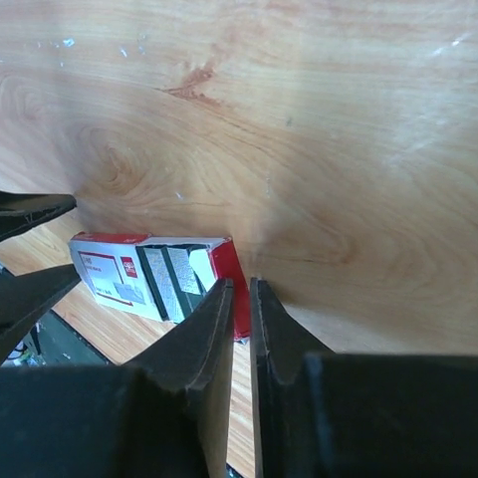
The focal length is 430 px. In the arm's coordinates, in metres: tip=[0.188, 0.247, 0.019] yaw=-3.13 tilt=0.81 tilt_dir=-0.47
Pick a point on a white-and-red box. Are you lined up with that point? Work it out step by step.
White-and-red box: pixel (110, 263)
Going straight down, the gripper lands at: (243, 276)
Offset right in the image ≈ -0.069 m
Offset up in the image ≈ -0.018 m (as if seen from straight overhead; perspective puts the point's pixel above the landing spot)
Image right, in the arm's axes = (cos(yaw), sin(yaw)) = (cos(-3.13), sin(-3.13)) = (-1.000, -0.012)
Image up, in the arm's axes = (-sin(yaw), cos(yaw)) = (0.012, -1.000)
Move = offset right × image right + offset up × image up = -0.069 × (-1.000, -0.012) + (-0.018) × (0.012, -1.000) = (0.069, 0.019) m
Goal = tip + move = (0.188, 0.247) + (0.069, 0.019) = (0.257, 0.266) m
Distance to move = √(0.069² + 0.019²) = 0.072 m
Lined up (within 0.02 m)? 0.072 ≥ 0.02, so no
